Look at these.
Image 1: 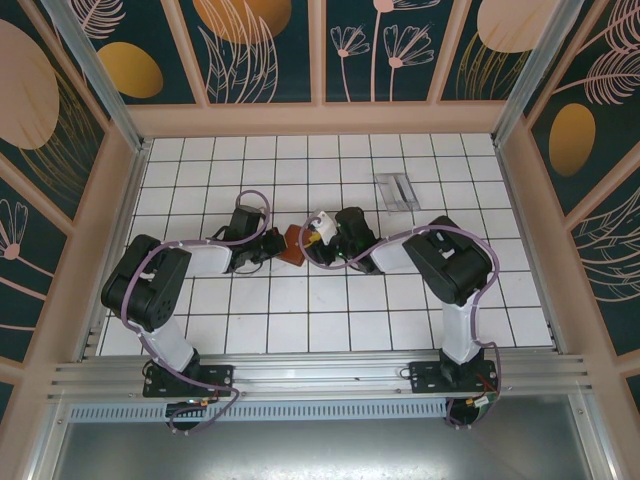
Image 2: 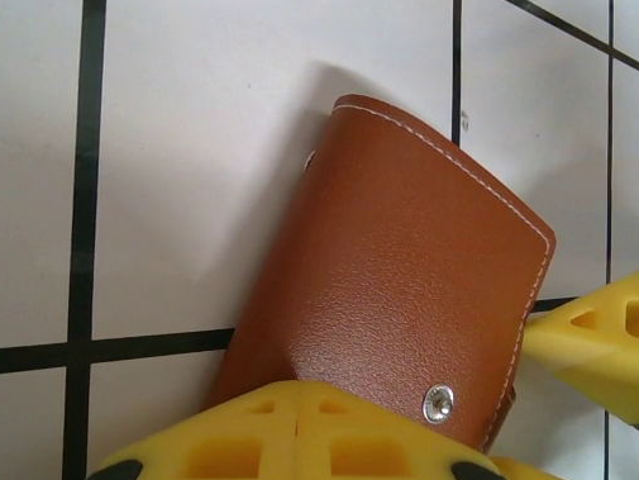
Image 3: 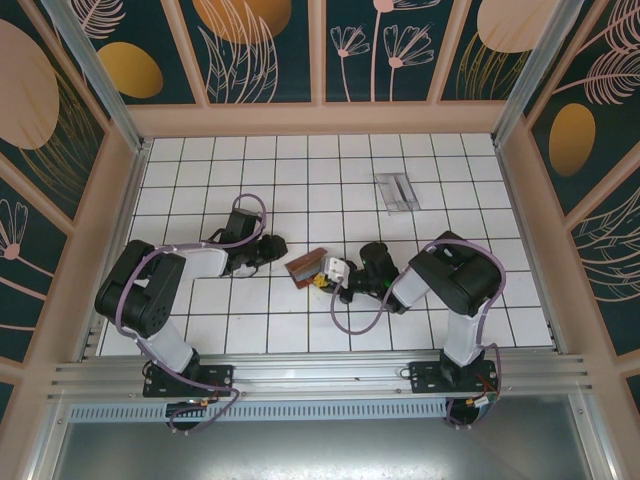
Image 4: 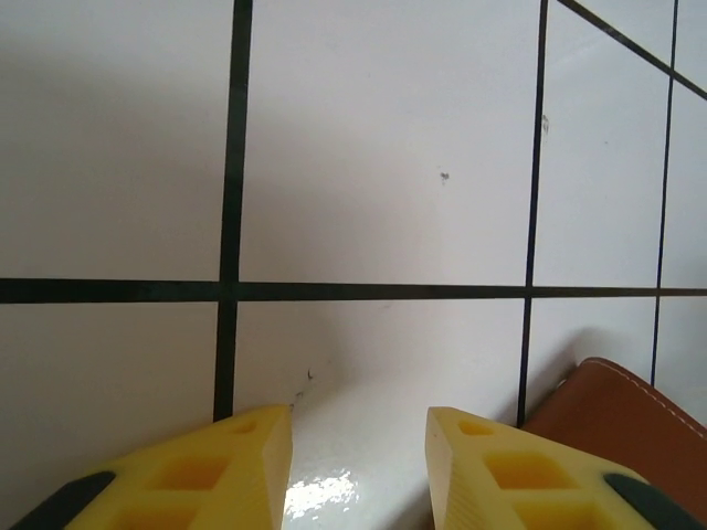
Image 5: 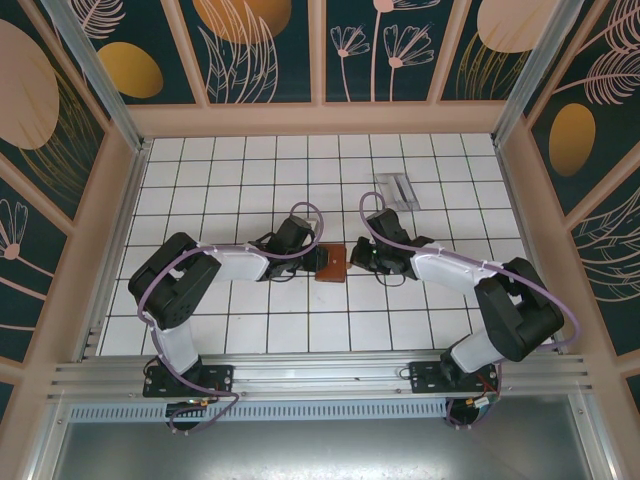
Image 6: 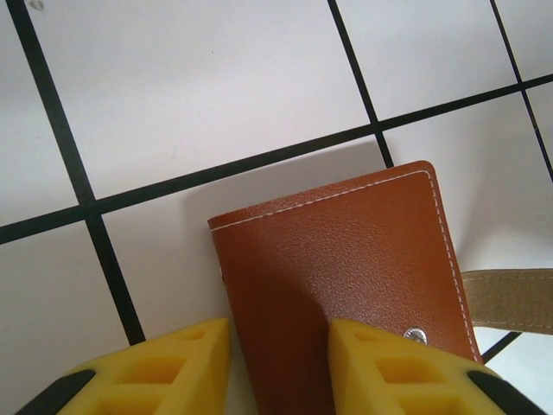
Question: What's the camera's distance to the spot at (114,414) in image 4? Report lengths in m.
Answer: 0.076 m

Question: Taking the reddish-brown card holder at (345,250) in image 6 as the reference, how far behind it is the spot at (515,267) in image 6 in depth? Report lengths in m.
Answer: 0.051 m

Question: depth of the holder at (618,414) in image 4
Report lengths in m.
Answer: 0.127 m

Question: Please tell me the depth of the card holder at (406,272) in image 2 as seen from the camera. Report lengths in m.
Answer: 0.102 m

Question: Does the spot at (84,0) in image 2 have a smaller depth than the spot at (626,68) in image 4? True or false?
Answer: True

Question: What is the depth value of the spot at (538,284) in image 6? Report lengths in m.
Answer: 0.109 m

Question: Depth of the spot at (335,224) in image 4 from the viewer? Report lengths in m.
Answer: 0.100 m

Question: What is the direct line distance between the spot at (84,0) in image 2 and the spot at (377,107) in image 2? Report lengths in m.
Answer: 0.057 m

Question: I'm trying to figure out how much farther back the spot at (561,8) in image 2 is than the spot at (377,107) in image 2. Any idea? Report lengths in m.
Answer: 0.081 m

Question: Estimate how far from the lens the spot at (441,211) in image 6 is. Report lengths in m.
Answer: 0.110 m

